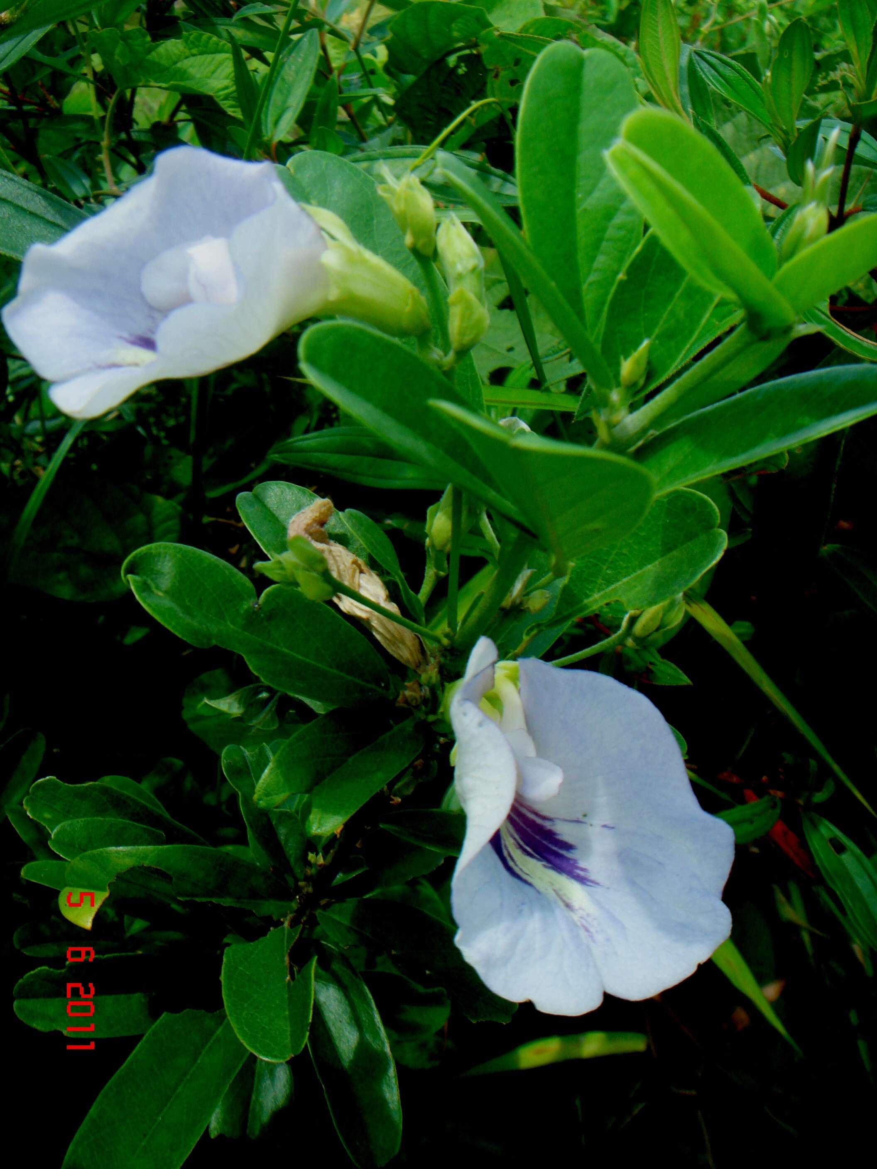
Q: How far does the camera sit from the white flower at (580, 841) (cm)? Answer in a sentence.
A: In camera coordinates, the white flower at (580, 841) has a depth of 15.5 centimetres.
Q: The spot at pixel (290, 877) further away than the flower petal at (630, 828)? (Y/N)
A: Y
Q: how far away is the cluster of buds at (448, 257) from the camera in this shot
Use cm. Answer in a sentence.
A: The camera is separated from the cluster of buds at (448, 257) by 14.8 centimetres.
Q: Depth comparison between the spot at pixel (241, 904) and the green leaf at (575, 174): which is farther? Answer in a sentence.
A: Of the spot at pixel (241, 904) and the green leaf at (575, 174), the camera is farther from the spot at pixel (241, 904).
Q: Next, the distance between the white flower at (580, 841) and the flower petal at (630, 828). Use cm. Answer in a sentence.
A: Going straight from the white flower at (580, 841) to the flower petal at (630, 828) covers 0.8 centimetres.
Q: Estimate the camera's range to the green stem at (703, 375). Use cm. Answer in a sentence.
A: The distance between the lens and the green stem at (703, 375) is 14.2 centimetres.
